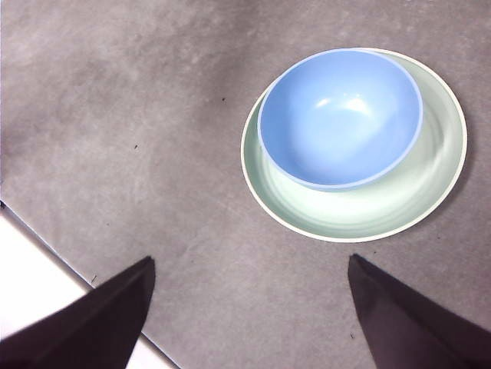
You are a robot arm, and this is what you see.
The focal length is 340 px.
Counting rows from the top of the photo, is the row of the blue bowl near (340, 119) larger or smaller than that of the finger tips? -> smaller
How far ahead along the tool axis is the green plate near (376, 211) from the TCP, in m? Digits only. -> 0.175
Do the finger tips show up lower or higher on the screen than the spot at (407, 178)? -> lower
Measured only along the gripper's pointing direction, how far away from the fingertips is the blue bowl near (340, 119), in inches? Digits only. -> 10.1
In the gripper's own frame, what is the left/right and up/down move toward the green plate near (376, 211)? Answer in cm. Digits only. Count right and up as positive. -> [11.1, -6.3]
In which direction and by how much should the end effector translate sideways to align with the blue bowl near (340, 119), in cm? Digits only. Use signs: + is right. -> 9.2
